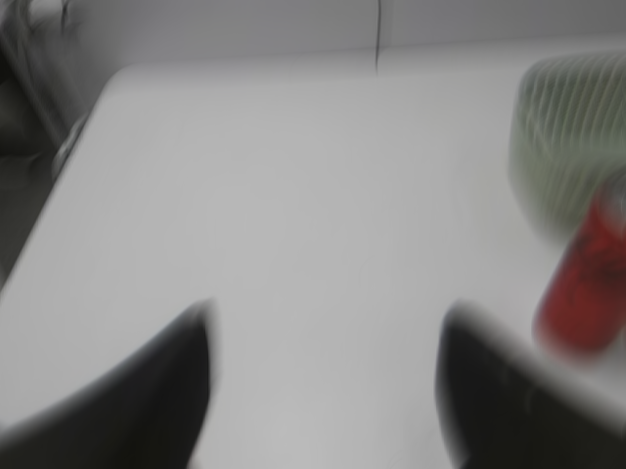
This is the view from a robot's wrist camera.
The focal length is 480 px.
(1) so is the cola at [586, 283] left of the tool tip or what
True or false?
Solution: false
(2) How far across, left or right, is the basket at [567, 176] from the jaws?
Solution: right 0.205 meters
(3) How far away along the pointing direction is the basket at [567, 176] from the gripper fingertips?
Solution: roughly 0.290 meters
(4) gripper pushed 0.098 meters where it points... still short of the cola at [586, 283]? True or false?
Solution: true
